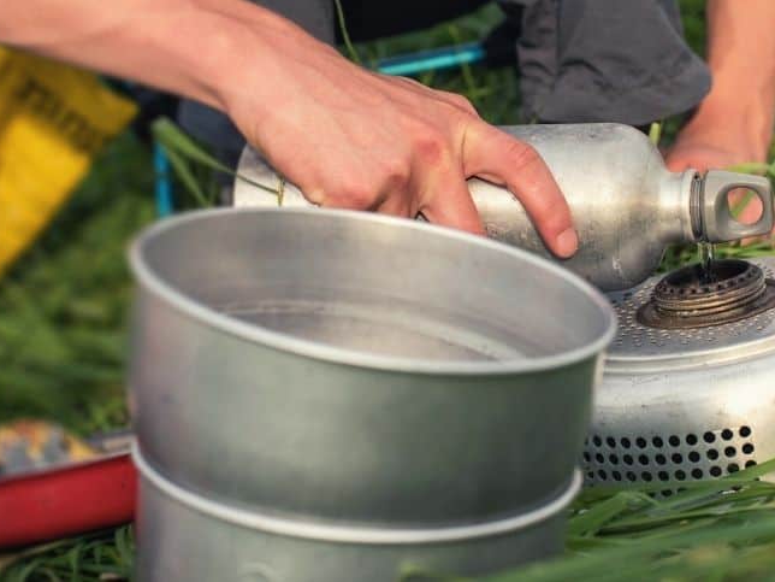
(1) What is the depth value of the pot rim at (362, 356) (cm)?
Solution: 91 cm
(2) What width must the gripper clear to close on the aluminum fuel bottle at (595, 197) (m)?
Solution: 0.07 m
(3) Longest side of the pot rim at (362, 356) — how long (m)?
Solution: 0.18 m
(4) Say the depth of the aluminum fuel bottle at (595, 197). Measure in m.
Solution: 1.20 m
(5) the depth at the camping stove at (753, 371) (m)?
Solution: 1.15 m
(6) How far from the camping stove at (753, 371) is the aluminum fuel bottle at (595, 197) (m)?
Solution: 0.12 m
